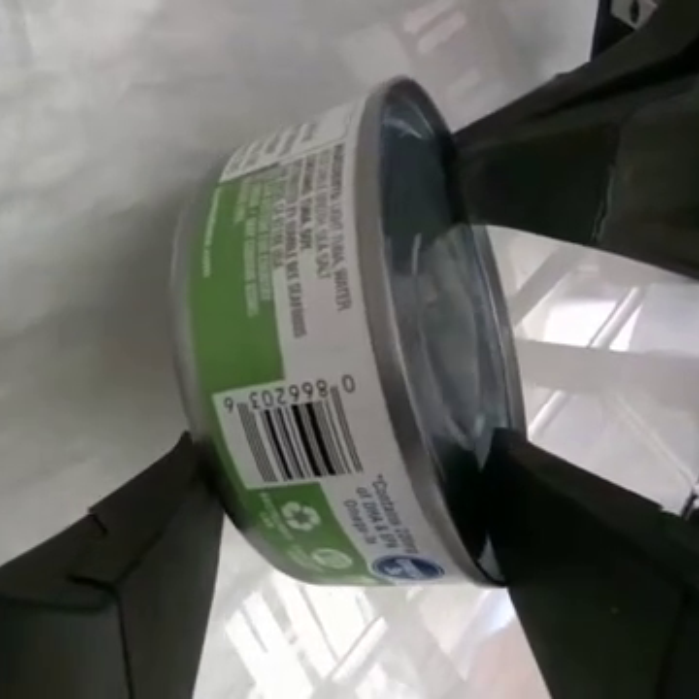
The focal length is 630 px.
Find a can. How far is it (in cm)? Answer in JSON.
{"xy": [346, 352], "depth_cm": 8.0}
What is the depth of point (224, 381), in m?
0.09
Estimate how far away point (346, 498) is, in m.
0.09
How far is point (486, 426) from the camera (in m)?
0.11
